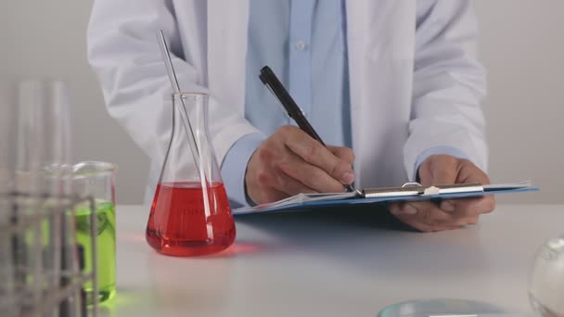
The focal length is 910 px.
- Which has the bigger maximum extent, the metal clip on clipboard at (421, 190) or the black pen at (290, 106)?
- the black pen
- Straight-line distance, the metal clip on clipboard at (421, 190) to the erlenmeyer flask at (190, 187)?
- 0.190m
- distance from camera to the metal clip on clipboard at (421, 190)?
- 0.747m
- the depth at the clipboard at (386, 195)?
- 0.742m
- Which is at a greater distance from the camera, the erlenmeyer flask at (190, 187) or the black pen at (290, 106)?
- the black pen
